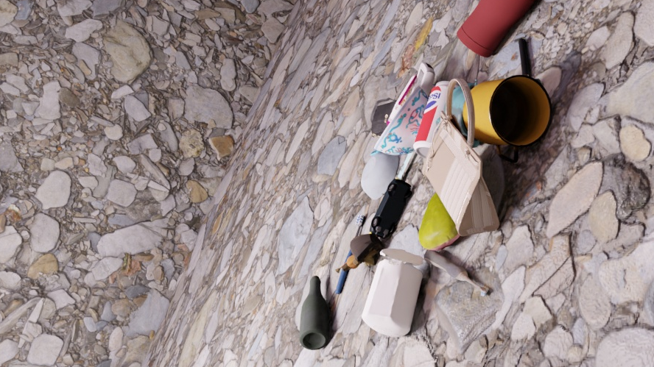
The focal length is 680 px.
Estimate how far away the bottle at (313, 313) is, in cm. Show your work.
Edges: (315, 275), (315, 350)
Physical size: about 14.7 cm
Apparent size = 350 - 275 = 75 px
Depth = focal length * physical size / apparent size = 680 * 14.7 / 75 = 133.3 cm
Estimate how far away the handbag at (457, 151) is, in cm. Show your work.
Edges: (448, 82), (497, 229)
Physical size: about 22.4 cm
Apparent size = sqrt((497 - 448)^2 + (229 - 82)^2) = 155 px
Depth = focal length * physical size / apparent size = 680 * 22.4 / 155 = 98.3 cm
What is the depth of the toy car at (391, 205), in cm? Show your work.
Edges: (404, 180), (377, 236)
Physical size: about 11.5 cm
Apparent size = sqrt((404 - 377)^2 + (236 - 180)^2) = 62 px
Depth = focal length * physical size / apparent size = 680 * 11.5 / 62 = 126.1 cm
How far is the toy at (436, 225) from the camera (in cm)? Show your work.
Edges: (430, 198), (455, 242)
Physical size: about 7.8 cm
Apparent size = sqrt((455 - 430)^2 + (242 - 198)^2) = 51 px
Depth = focal length * physical size / apparent size = 680 * 7.8 / 51 = 104.0 cm
